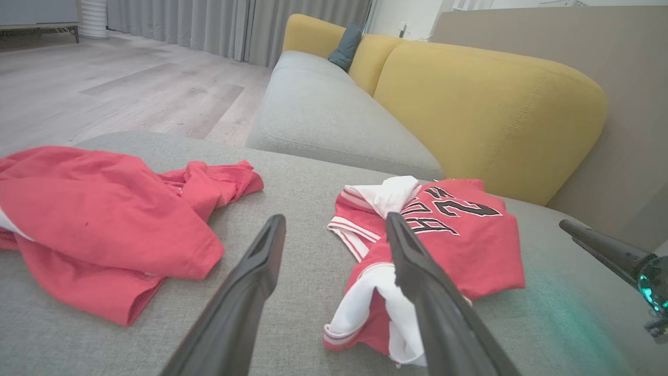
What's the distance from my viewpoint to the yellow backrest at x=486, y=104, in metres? approximately 0.688 metres
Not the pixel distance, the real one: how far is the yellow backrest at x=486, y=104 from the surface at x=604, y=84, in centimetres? approximately 36.8 centimetres
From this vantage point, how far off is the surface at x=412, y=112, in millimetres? approximately 1073 millimetres
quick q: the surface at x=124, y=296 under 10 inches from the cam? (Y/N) Y
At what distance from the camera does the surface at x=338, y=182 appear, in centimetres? approximately 39.6 centimetres
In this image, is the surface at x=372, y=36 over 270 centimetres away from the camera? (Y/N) N
